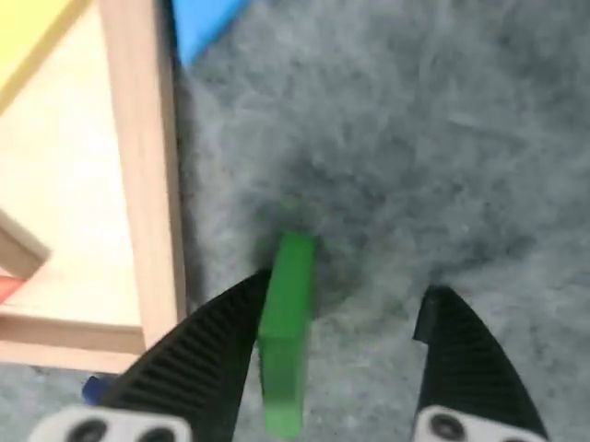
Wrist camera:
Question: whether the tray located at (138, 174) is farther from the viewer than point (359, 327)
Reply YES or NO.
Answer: NO

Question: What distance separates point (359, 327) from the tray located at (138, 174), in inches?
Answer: 3 inches

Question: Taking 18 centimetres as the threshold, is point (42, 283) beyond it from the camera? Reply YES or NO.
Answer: NO

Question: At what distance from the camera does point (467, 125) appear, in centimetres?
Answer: 9 centimetres

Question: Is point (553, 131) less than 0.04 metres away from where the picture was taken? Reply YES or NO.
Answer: NO

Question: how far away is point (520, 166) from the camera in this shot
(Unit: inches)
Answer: 4 inches

